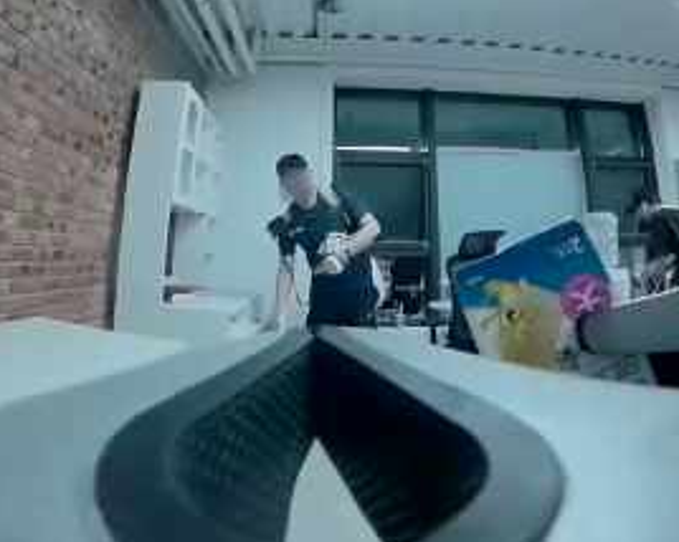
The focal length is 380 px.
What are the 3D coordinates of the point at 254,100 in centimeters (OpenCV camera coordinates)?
(-73.1, -144.0, 298.2)

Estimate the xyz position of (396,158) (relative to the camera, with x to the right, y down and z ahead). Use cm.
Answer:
(55.3, -104.1, 349.3)

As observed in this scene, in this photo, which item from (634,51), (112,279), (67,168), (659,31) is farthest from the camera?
(634,51)

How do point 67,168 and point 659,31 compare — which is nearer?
point 67,168

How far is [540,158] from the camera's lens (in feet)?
11.749

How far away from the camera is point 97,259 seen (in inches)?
66.13

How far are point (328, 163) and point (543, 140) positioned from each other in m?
2.316

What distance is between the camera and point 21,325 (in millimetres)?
1108

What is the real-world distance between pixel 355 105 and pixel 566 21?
2.090 metres

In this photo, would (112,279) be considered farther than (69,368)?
Yes

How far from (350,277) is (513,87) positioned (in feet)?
9.105

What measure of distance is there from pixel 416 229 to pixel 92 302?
2749 mm

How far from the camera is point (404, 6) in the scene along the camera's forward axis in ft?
8.155

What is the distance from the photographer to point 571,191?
361.7 centimetres

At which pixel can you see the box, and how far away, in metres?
(538, 297), 0.221 metres

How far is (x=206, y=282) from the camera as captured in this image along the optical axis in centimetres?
255.3

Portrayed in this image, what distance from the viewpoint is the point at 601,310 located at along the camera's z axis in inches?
8.10

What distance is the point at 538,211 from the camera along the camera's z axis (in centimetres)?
360.6
